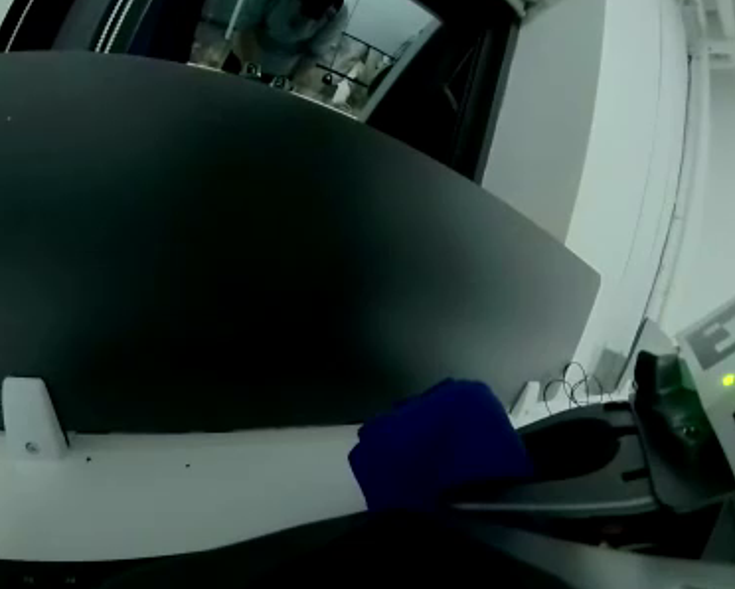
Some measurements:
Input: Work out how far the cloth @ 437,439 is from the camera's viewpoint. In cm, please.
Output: 12.8 centimetres.
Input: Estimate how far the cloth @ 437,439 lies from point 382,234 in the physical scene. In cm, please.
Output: 16.0 centimetres.
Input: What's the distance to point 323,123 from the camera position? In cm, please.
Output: 19.9 centimetres.
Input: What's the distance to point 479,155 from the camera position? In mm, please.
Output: 660 millimetres.
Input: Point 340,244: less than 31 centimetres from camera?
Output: Yes.
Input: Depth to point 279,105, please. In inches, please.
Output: 7.2 inches.
